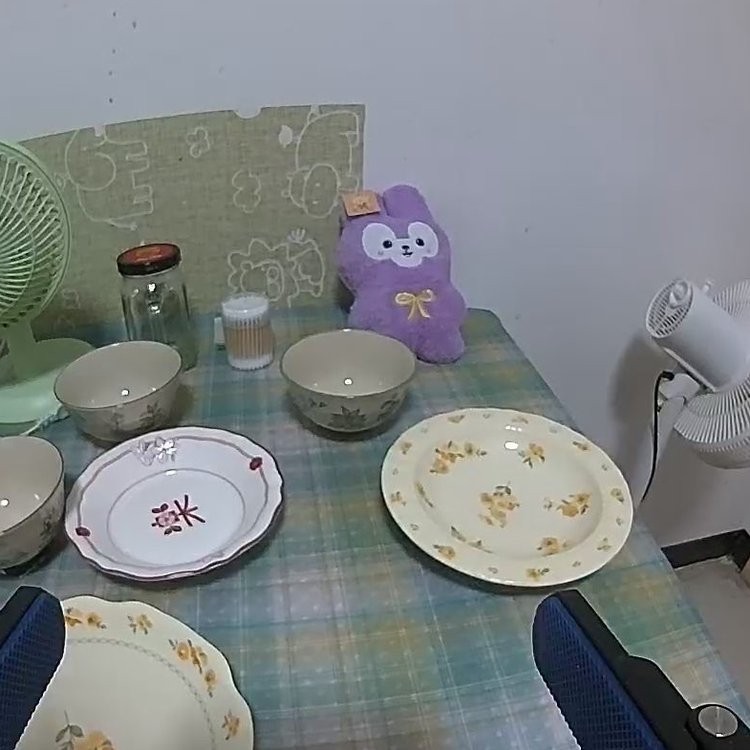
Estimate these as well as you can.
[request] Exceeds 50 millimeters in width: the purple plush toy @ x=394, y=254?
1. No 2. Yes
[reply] 2.
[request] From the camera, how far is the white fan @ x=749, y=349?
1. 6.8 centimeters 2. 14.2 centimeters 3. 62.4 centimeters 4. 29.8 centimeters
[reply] 3.
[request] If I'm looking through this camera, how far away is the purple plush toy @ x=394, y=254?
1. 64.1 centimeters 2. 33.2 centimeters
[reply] 1.
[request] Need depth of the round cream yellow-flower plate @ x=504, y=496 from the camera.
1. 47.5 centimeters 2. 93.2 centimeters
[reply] 1.
